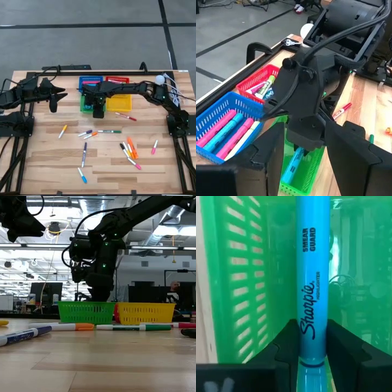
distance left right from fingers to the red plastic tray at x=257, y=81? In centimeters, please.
Left by 10.4 cm
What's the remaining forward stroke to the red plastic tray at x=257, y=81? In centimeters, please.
Approximately 39.4 cm
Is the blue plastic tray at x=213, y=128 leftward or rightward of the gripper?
Left
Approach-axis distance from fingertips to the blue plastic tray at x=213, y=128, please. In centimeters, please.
Approximately 23.4 cm
